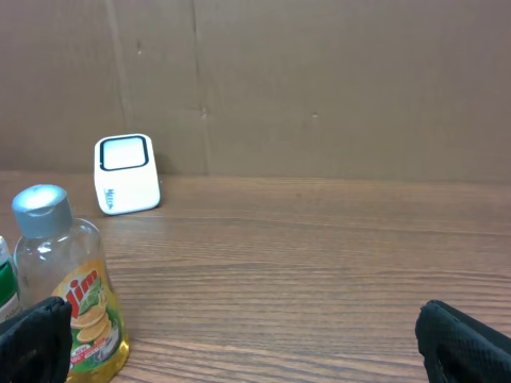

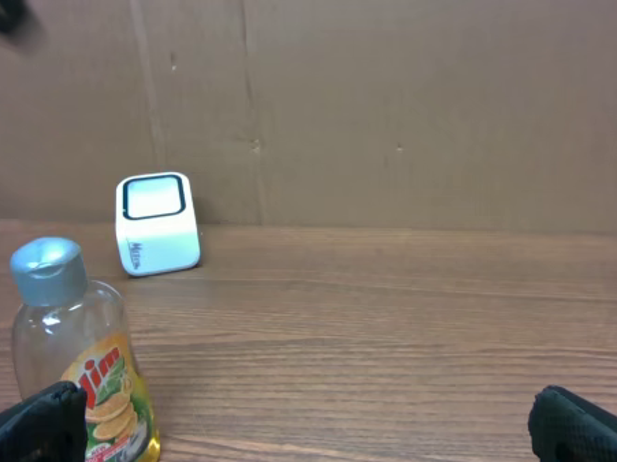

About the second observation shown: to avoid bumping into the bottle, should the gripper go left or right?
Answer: right
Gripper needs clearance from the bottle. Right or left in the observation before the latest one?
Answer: right
